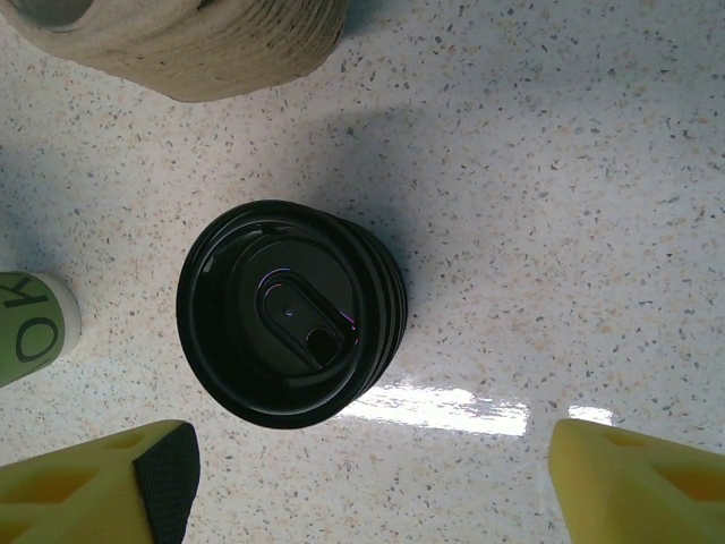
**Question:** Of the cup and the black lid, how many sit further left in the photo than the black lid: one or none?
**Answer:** one

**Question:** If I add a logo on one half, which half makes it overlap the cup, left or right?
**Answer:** left

